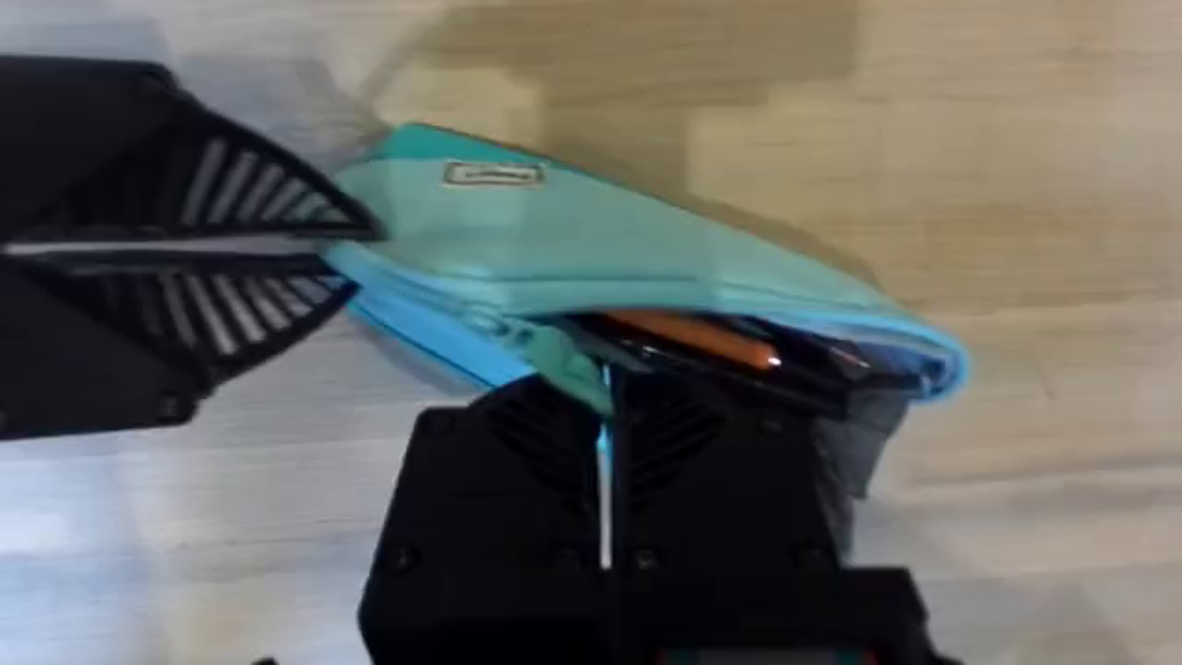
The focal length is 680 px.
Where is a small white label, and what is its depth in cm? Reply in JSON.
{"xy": [470, 174], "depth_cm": 22.8}
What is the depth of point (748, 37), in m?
0.265
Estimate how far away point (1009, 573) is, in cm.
35.4
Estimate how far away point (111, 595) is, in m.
0.304
